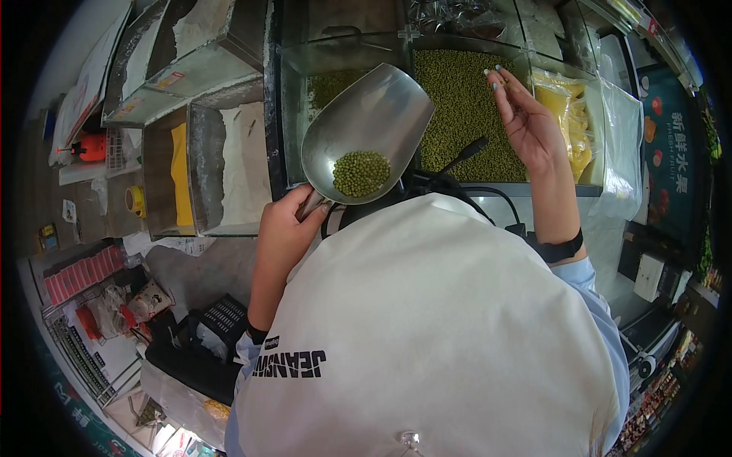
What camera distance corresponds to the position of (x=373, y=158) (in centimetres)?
29.5

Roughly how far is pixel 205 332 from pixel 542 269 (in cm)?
178.9

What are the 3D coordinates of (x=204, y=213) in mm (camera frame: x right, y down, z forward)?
(-496, -10, 579)

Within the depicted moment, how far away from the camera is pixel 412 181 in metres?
0.308

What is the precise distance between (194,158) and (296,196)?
524 millimetres

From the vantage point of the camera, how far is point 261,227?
258 millimetres

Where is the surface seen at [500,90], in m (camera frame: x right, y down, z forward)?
(0.152, -0.146, 0.212)

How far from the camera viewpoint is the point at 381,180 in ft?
0.967

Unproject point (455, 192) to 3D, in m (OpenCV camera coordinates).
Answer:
(0.114, -0.033, 0.296)

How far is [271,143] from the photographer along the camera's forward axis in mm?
452

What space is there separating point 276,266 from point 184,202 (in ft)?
2.615

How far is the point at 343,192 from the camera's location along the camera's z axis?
299 millimetres

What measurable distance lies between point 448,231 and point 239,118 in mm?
789

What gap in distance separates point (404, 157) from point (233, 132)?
0.688 meters

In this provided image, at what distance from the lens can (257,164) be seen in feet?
2.214

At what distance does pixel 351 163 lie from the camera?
0.299m

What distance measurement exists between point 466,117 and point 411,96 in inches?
12.84

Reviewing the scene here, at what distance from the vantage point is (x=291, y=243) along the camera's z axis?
24.5 centimetres
